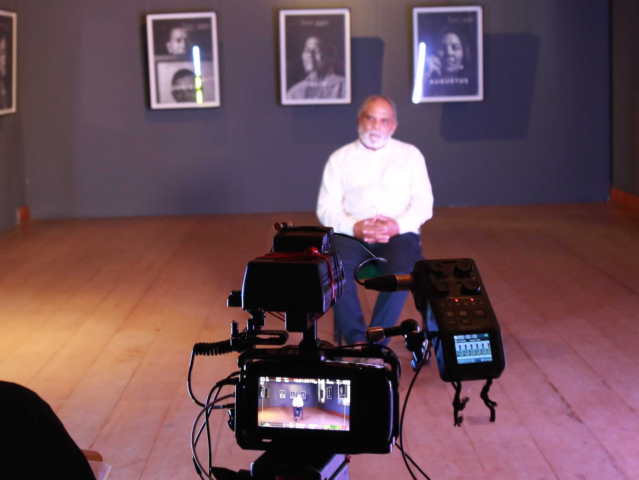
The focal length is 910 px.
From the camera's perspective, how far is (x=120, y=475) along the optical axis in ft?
10.9

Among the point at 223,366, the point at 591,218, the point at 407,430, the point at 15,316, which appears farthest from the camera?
the point at 591,218

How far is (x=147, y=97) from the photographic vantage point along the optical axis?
9.30m

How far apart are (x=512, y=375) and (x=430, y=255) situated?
2.60 meters

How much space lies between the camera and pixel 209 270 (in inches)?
265

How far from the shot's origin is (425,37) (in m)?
9.25

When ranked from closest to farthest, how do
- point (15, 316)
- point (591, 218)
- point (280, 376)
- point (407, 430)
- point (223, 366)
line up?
point (280, 376) < point (407, 430) < point (223, 366) < point (15, 316) < point (591, 218)

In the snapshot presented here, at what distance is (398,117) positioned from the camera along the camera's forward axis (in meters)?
9.45

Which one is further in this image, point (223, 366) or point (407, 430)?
point (223, 366)

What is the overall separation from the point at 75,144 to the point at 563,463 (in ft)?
23.4

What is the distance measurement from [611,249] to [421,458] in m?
4.21

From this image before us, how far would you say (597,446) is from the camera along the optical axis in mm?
3532

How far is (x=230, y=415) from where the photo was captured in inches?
64.2

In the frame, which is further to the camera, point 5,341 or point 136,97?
point 136,97

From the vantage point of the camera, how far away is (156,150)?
9.42m

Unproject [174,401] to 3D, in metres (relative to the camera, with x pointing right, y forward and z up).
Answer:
(-0.64, 4.04, -0.70)

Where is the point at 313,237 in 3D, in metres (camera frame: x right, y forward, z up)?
(-0.01, 1.63, 0.01)

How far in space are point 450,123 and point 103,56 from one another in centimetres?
366

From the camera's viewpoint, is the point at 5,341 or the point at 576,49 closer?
the point at 5,341

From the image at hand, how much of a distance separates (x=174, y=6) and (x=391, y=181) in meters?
5.29

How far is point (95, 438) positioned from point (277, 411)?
2321 mm

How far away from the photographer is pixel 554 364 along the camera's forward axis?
447 centimetres

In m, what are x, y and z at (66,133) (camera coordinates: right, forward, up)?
(-2.64, 9.37, 1.11)
